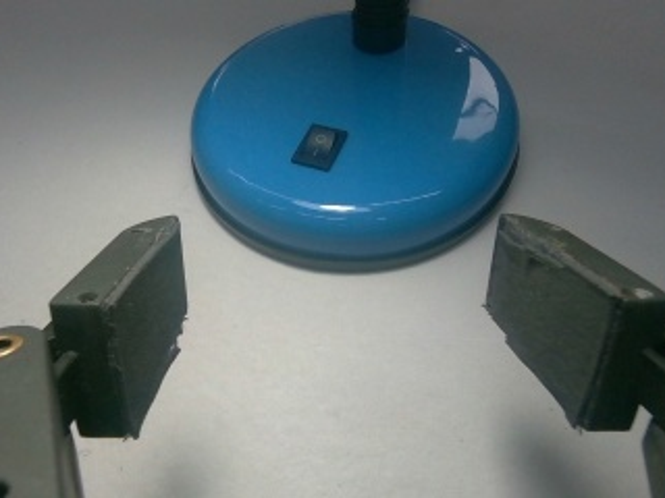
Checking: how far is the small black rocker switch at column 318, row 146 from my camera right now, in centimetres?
It's 17.0 cm away.
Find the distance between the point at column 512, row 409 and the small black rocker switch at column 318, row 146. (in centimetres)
Estimated: 11.1 cm.
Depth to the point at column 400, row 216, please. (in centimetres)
Its depth is about 16.1 cm.
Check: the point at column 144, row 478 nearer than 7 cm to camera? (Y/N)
N
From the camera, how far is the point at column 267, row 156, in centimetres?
About 17.2 cm from the camera.
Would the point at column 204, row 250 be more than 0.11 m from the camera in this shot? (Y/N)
Y
